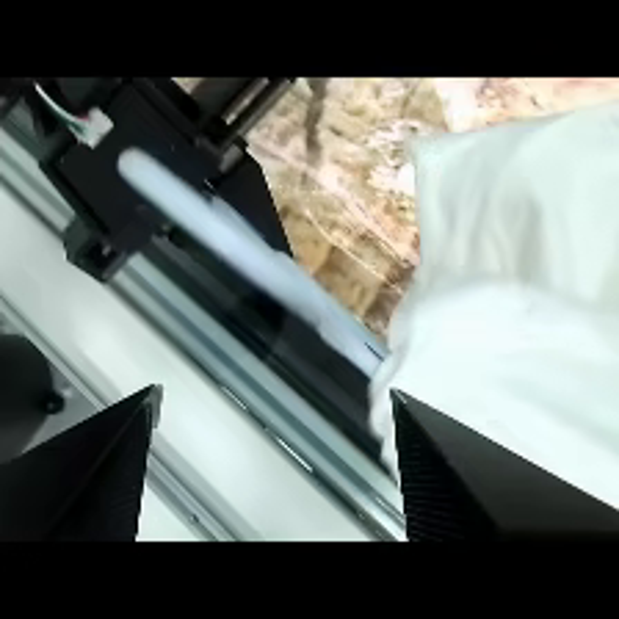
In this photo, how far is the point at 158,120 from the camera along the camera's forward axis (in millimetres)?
261

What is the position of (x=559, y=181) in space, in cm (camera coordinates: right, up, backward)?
(17.1, 9.5, -37.2)

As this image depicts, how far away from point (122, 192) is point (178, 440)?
288 mm

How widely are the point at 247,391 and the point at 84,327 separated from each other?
16.6 centimetres

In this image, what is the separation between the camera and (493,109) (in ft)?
1.363

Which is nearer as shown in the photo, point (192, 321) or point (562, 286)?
point (562, 286)

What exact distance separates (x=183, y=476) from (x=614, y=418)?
0.316 metres

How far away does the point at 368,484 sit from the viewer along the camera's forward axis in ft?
1.490

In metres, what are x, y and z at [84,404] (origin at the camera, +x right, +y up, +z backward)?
(-0.159, -0.054, -0.550)

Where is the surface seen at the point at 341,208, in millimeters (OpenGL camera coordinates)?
(53, 97, -459)

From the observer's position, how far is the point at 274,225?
0.293 m

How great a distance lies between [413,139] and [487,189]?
72 millimetres

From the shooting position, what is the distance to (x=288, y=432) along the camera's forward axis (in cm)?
47.9

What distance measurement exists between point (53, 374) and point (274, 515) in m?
0.231

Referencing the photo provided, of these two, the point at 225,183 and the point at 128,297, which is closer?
the point at 225,183

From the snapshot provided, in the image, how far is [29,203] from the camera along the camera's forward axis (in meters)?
0.572

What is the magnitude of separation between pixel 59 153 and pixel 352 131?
25.0 centimetres

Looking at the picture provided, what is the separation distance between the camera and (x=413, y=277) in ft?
1.430

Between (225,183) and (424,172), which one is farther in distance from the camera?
(424,172)

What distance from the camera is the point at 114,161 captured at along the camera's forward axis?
10.59 inches

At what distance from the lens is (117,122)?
0.865 ft
